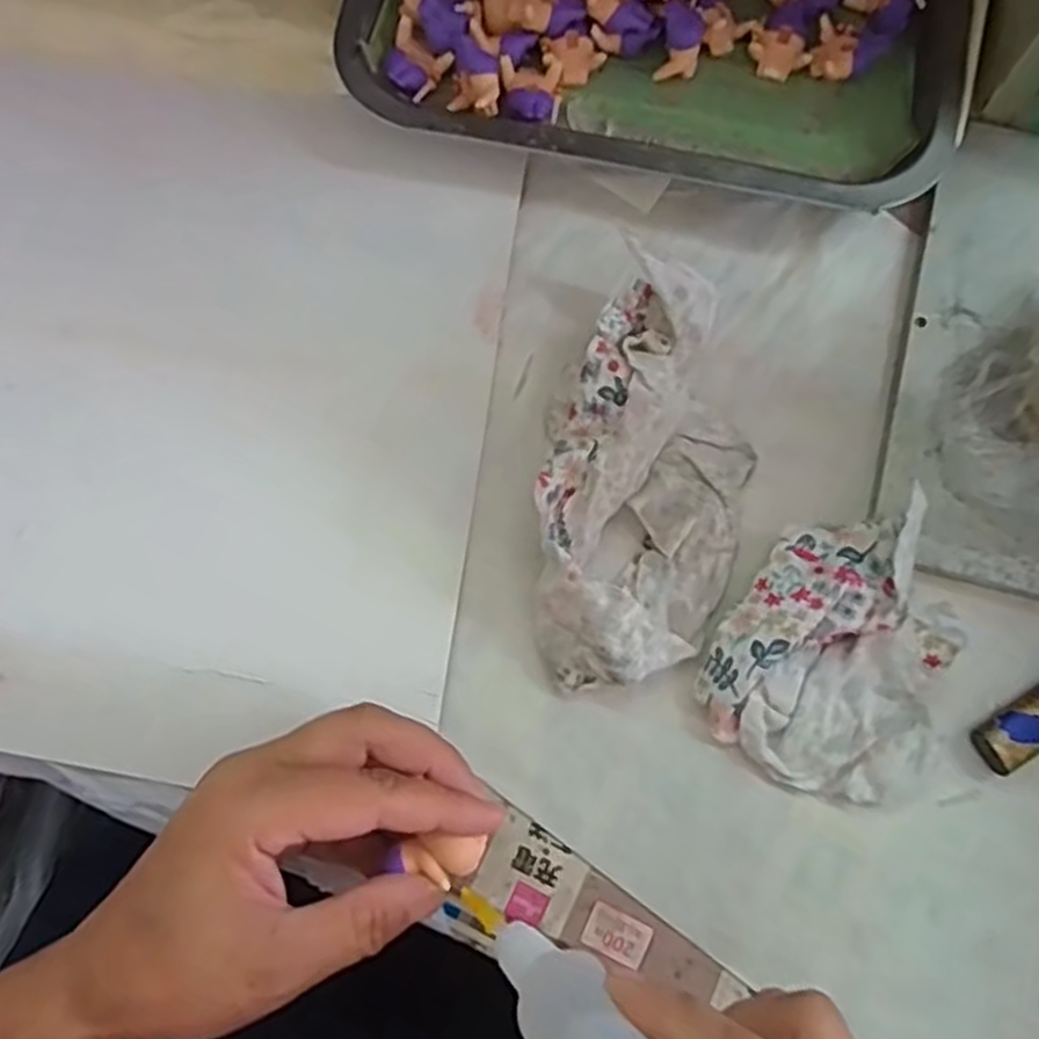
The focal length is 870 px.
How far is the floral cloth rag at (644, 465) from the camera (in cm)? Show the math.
Endpoints: (680, 263), (591, 687)
True size ≈ 16.8 cm
Size in the image = √((680 - 591)² + (687 - 263)²) = 433 px
Depth = focal length × true size / size in the image = 870 × 16.8 / 433 = 33.8 cm
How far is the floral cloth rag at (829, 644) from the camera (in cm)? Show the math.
Endpoints: (919, 483), (919, 788)
True size ≈ 11.6 cm
Size in the image = 788 - 483 = 305 px
Depth = focal length × true size / size in the image = 870 × 11.6 / 305 = 33.1 cm
